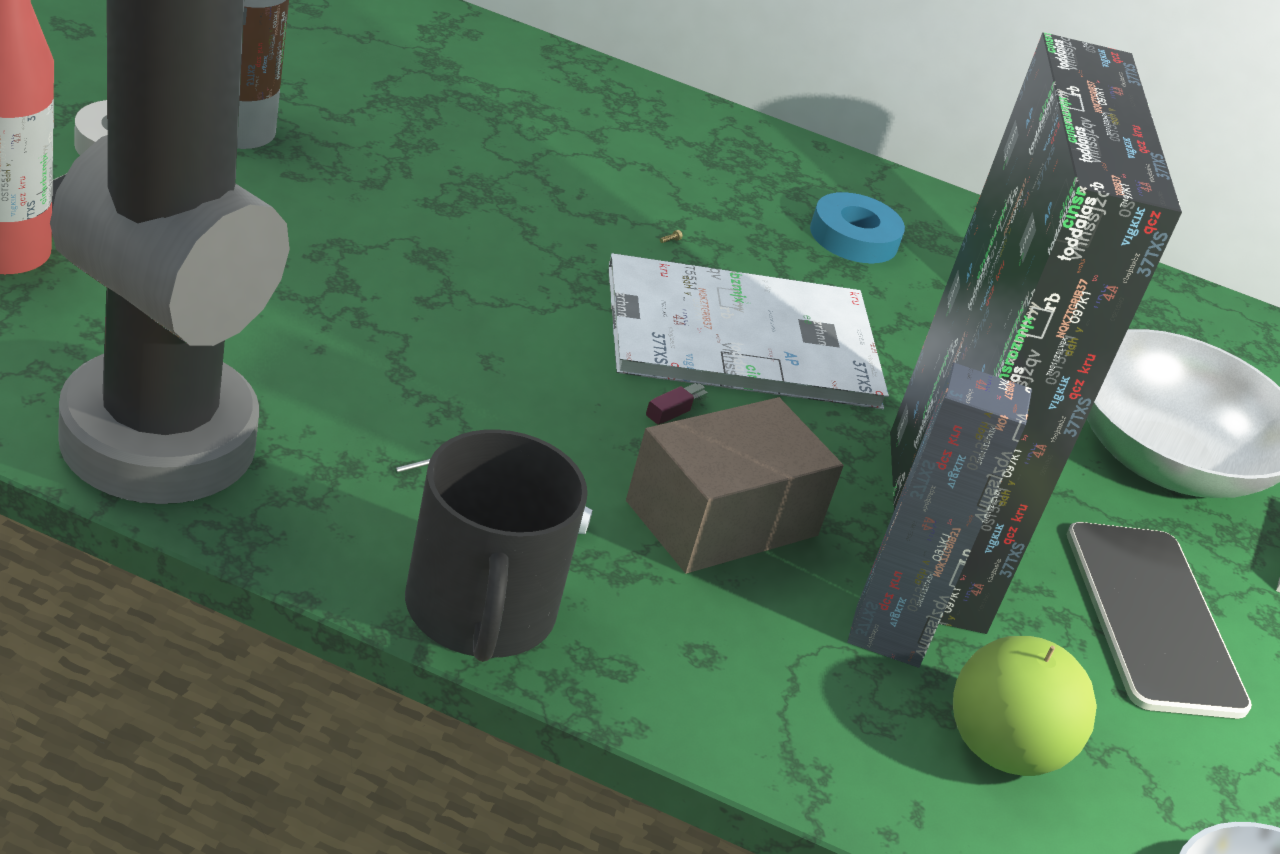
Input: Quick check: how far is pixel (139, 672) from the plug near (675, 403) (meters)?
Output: About 0.93 m
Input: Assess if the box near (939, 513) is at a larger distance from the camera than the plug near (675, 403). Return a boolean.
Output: False
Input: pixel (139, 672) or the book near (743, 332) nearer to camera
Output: The book near (743, 332)
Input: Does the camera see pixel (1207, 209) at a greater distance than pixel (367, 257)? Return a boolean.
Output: True
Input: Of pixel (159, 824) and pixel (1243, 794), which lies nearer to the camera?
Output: Pixel (1243, 794)
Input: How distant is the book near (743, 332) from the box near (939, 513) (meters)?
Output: About 0.31 m
